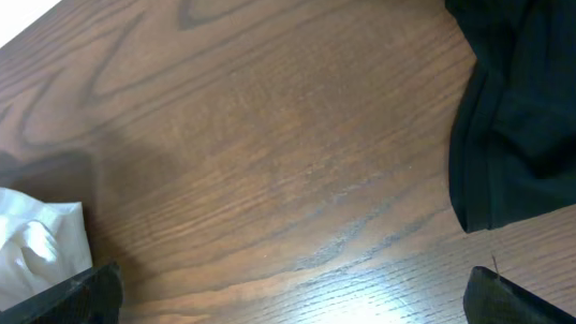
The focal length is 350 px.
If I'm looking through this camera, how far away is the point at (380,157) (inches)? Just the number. 10.3
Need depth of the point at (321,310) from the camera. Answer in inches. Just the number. 11.2
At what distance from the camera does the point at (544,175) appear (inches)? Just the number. 8.1
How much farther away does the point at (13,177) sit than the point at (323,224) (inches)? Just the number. 4.6
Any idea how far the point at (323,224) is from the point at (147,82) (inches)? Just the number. 8.3
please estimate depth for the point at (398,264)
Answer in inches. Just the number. 10.3
